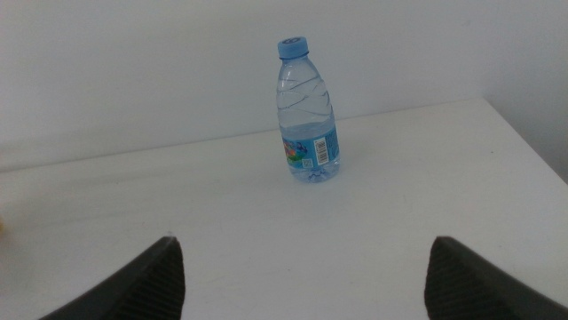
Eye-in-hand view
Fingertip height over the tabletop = 0.169 meters
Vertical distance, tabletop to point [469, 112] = 0.000 meters
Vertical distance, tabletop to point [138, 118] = 0.058 meters
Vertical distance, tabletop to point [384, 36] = 0.119 meters
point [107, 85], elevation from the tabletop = 0.120 meters
